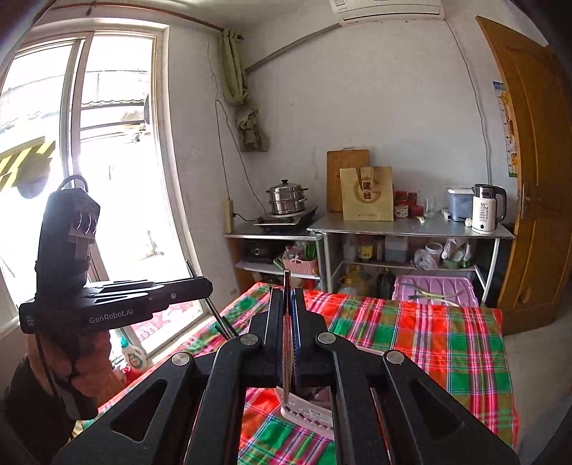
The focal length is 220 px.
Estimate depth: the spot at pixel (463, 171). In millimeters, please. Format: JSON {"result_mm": 1043}
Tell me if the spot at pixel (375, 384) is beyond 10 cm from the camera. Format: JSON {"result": false}
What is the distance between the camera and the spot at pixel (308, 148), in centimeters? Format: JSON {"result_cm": 156.4}
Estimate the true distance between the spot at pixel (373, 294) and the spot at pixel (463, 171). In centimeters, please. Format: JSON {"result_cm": 112.1}
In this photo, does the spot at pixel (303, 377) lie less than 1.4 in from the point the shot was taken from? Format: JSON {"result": false}
